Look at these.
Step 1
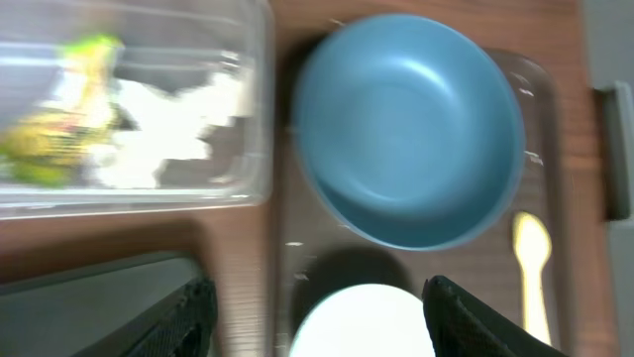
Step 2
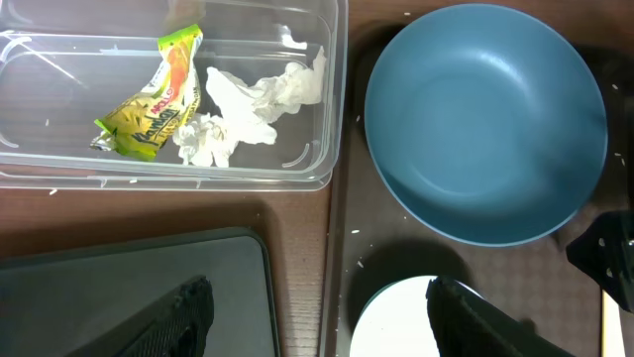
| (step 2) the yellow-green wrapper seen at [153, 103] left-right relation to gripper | left |
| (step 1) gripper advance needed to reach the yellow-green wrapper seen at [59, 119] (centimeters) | 15.5 |
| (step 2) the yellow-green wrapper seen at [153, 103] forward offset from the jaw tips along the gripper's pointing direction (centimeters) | 18.8 |
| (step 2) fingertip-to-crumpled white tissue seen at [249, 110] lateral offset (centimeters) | left by 5.6 |
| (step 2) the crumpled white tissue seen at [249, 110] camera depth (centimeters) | 25.7 |
